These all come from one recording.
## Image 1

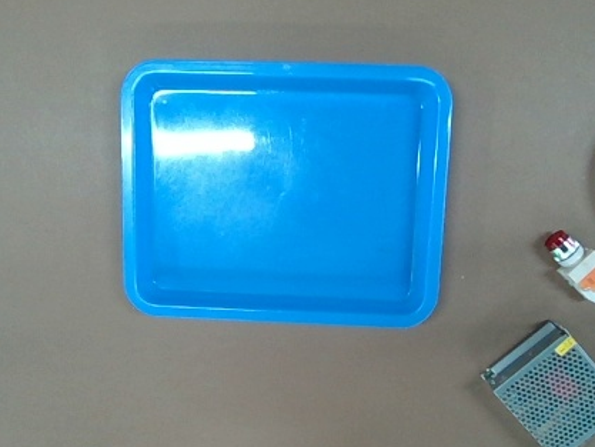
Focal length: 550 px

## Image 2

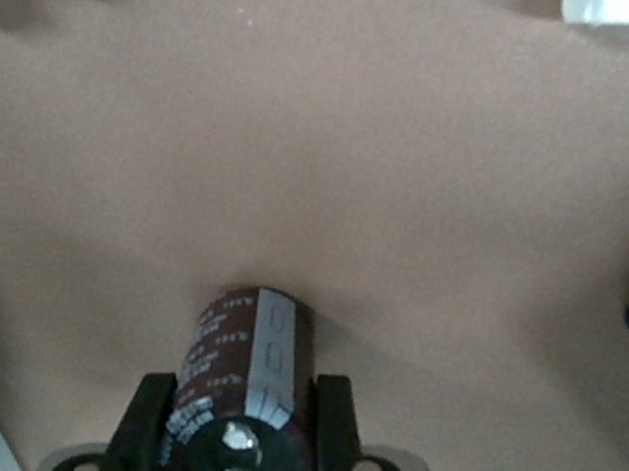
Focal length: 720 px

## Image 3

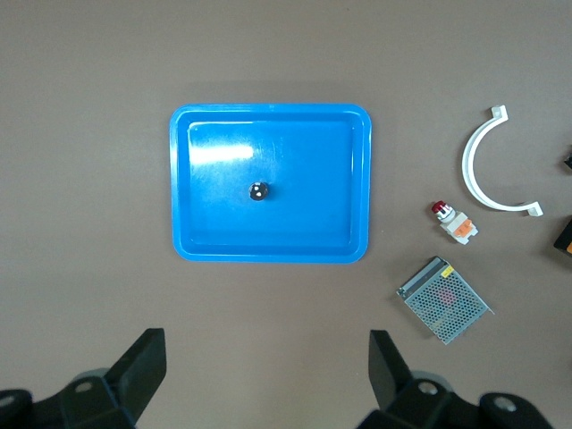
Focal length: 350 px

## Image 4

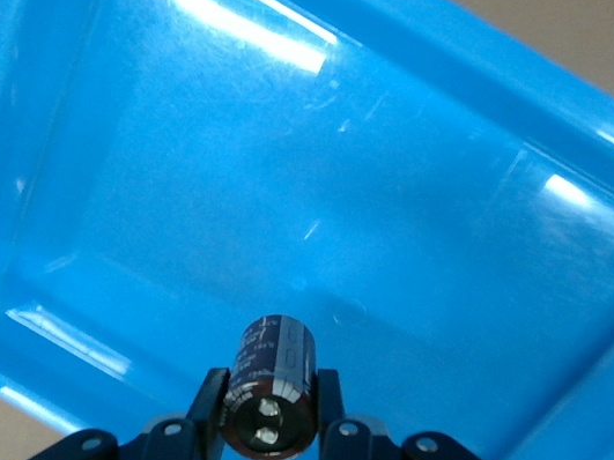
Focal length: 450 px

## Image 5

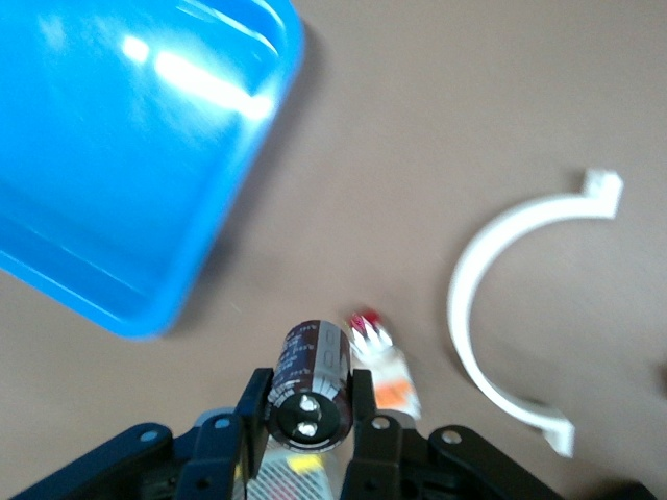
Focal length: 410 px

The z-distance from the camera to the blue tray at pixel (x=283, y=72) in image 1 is 56.3 cm.
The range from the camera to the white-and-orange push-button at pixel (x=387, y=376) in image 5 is 28.1 cm.
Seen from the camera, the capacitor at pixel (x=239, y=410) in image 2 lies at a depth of 13.2 cm.
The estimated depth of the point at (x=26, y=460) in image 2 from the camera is 19.2 cm.
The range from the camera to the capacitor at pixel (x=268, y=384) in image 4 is 13.1 cm.
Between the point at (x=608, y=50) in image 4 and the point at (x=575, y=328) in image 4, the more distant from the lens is the point at (x=575, y=328) in image 4.
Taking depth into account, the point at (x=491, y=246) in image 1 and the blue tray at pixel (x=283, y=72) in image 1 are 28.4 cm apart.
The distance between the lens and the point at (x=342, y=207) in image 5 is 29.5 cm.
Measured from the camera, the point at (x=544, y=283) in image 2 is 17.0 cm away.
